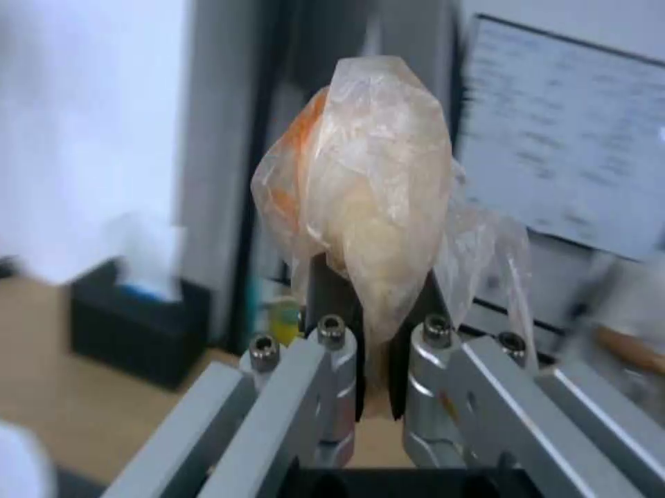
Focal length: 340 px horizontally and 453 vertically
What is the true 3D distance from the point at (642, 124) to the point at (70, 134)?
Options: 5.29 m | 3.13 m
Answer:
3.13 m
Say which is nearer to the lens: the point at (62, 43) or the point at (642, 124).
Options: the point at (642, 124) | the point at (62, 43)
Answer:
the point at (62, 43)
I'd like the distance from the camera to the point at (32, 273).
Options: 1.51 m | 0.69 m | 0.14 m | 0.32 m
Answer:
0.69 m
From the camera, how far is the point at (648, 42)?
Options: 3.85 m | 6.84 m | 1.22 m | 2.17 m
Answer:
2.17 m
How far is the point at (499, 21) from where the picture was taken?
Options: 2.26 m | 1.54 m
Answer:
2.26 m
